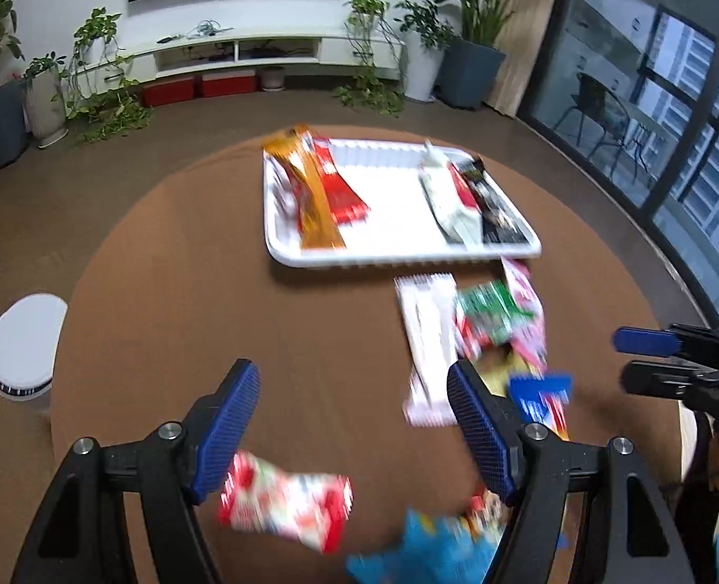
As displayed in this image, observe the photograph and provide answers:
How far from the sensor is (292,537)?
0.158 m

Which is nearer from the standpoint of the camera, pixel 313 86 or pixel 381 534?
pixel 381 534

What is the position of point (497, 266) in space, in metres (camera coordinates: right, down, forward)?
(0.153, -0.027, 0.340)

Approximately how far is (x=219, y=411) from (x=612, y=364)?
0.378 metres

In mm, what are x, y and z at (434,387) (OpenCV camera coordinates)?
(56, 71, 233)

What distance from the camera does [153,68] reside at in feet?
4.250

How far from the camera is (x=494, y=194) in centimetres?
38.8

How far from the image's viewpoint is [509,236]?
0.351m

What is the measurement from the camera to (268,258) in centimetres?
29.4

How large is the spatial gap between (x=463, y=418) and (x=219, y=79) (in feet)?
7.428

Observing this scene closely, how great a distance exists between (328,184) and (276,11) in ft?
6.836

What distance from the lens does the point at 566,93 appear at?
213.0 cm

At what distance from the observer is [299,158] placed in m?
0.288

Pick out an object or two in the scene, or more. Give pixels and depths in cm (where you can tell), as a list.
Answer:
- round brown table (179,312): 24.2 cm
- orange packet (317,200): 28.8 cm
- black packet (498,208): 37.6 cm
- white tray (400,254): 28.4 cm
- small red-and-white packet (283,502): 16.4 cm
- light blue packet (427,565)

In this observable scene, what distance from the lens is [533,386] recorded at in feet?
0.752

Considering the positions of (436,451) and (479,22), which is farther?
(479,22)

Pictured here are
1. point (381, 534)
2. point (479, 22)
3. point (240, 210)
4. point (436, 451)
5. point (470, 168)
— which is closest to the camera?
point (381, 534)

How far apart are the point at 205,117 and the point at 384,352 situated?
6.166 feet
